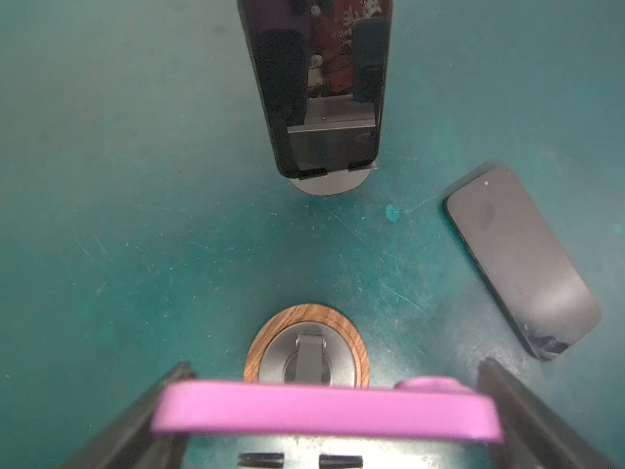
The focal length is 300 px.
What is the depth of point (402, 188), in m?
0.267
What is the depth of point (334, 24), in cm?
14.4
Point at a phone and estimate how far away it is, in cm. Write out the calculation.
Position in the image: (538, 285)
Opposite edges: (488, 284), (557, 240)
Apparent span = √((557 - 488)² + (284 - 240)²) = 82 px
Real span ≈ 7.4 cm
Distance from the camera = focal length × real span / apparent span = 300 × 7.4 / 82 = 27.1 cm
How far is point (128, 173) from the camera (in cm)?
25.5
